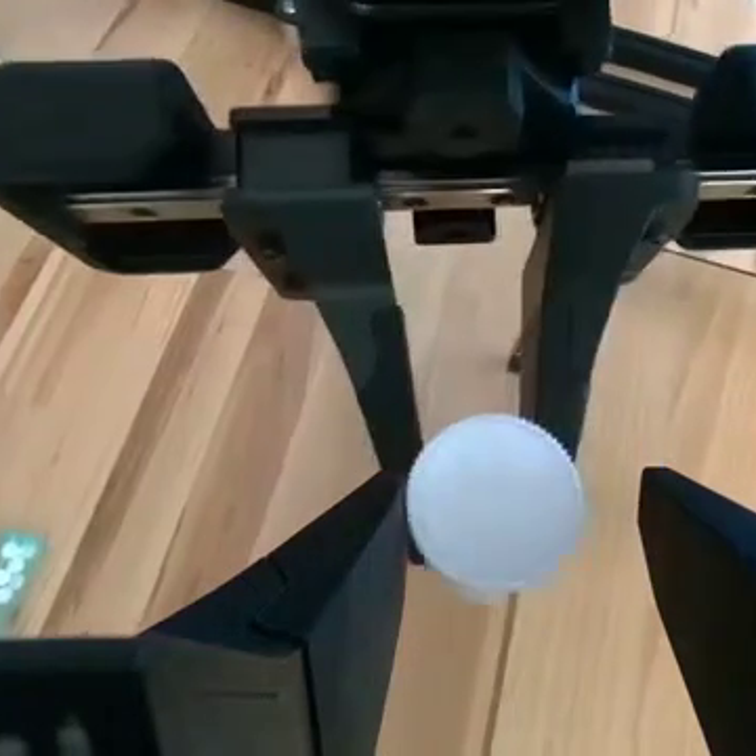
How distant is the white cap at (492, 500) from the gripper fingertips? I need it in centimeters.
1.1 centimetres
